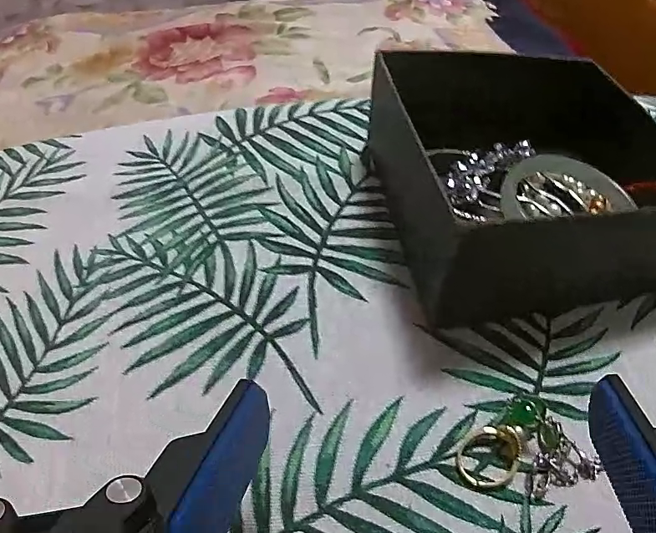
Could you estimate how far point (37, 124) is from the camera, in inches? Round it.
Point (37, 124) sits about 31 inches away.
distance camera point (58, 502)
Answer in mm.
About 146 millimeters.
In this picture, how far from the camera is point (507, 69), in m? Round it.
0.25 meters or so.
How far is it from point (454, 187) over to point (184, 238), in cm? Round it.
I get 12 centimeters.
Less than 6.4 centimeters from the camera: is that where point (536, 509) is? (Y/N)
N
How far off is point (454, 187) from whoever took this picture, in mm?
That's 225 millimeters.
